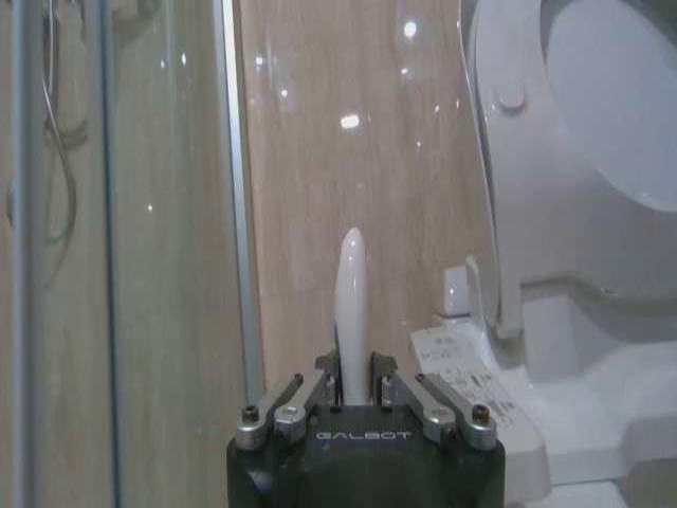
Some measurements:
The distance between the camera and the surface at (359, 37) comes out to 31.3 inches.
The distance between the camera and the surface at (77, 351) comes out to 29.5 inches.
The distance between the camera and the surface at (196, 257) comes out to 27.8 inches.
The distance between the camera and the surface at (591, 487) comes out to 12.2 inches.
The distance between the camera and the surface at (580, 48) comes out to 18.4 inches.
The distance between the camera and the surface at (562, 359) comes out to 14.9 inches.
